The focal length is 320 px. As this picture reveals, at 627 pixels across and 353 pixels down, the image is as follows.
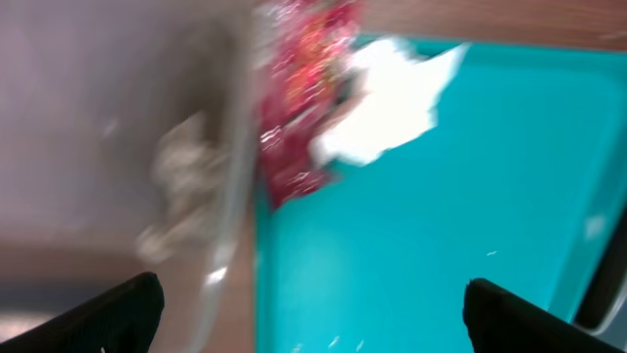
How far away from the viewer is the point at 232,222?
0.834ft

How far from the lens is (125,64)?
206 millimetres

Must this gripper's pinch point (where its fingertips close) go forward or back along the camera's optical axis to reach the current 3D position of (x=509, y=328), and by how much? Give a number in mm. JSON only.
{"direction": "back", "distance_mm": 21}

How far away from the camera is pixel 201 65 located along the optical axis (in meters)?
0.21

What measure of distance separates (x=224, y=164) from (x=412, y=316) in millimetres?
230

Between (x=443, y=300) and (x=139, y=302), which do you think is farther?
(x=443, y=300)

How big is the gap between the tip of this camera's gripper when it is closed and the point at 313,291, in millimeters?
201

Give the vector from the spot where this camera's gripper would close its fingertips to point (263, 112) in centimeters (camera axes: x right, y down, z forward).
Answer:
(-3.0, -7.3, 9.8)

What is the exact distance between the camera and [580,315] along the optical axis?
0.985 feet

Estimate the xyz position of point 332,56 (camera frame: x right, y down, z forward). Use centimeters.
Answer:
(1.1, -7.4, 19.3)

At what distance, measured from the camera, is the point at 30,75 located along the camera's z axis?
0.20 meters

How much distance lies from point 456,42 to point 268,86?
13.5 cm

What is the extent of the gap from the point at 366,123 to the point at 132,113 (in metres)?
0.16

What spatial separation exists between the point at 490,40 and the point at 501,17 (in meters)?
0.02

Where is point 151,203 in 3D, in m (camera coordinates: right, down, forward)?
(-0.124, 0.020, 0.241)

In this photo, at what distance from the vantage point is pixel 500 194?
0.27 m

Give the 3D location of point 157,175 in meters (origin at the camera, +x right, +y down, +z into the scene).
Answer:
(-0.116, -0.002, 0.233)

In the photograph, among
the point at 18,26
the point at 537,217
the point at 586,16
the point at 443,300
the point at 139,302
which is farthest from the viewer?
the point at 443,300

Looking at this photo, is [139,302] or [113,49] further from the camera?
[113,49]

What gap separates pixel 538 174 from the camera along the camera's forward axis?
0.26 metres

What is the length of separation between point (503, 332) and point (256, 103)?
0.16 meters

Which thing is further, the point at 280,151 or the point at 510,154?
the point at 510,154

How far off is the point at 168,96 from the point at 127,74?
0.093ft

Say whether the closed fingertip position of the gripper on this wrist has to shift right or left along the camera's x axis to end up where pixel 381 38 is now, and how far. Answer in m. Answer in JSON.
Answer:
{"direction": "right", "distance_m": 0.045}

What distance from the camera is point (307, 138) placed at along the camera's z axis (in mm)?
207

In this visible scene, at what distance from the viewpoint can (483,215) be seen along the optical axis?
0.894 feet

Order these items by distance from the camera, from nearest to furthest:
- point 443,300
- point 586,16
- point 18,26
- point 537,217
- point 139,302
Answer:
point 139,302 → point 18,26 → point 586,16 → point 537,217 → point 443,300
